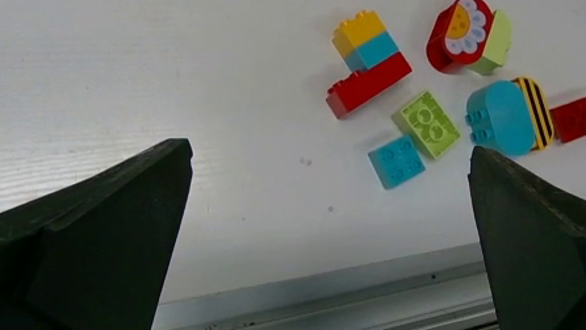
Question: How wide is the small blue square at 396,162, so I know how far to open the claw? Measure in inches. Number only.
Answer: 1.4

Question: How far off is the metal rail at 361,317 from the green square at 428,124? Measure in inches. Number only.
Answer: 6.2

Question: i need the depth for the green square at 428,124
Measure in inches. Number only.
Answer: 16.3

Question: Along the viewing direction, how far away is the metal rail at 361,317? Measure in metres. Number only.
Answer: 0.387

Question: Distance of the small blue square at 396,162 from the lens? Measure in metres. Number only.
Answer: 0.396

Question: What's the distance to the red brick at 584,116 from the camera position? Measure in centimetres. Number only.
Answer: 45.3

